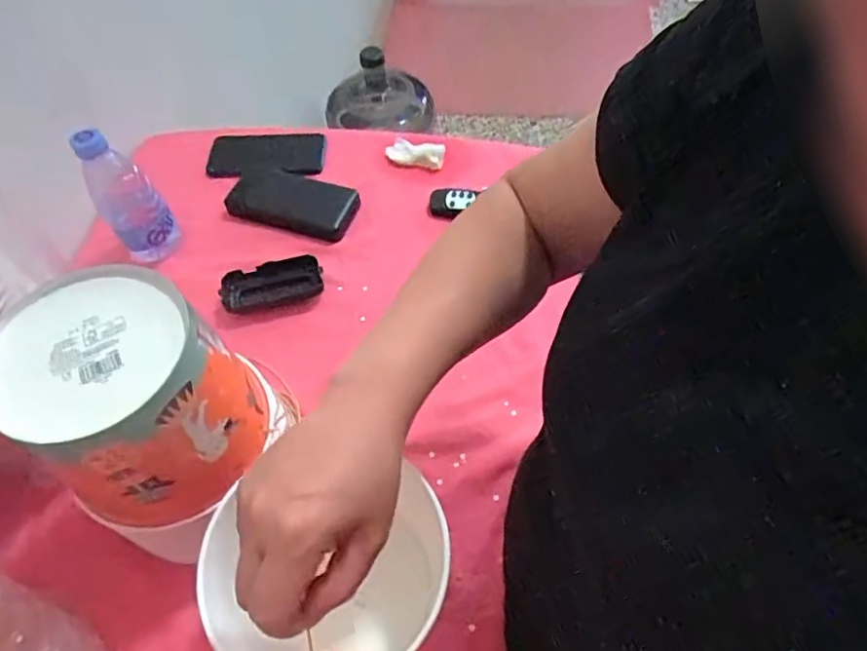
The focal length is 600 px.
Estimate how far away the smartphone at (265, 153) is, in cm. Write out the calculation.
Edges: (208, 157), (325, 153)
Physical size across the view ~ 15.7 cm
Size in the image = sqrt((325 - 208)**2 + (157 - 153)**2) = 117 px
Distance from the camera = focal length * physical size / size in the image = 600 * 15.7 / 117 = 80.5 cm
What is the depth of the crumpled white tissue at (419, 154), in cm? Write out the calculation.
Edges: (384, 150), (444, 158)
Physical size across the view ~ 8.0 cm
Size in the image = sqrt((444 - 384)**2 + (158 - 150)**2) = 61 px
Distance from the camera = focal length * physical size / size in the image = 600 * 8.0 / 61 = 78.7 cm
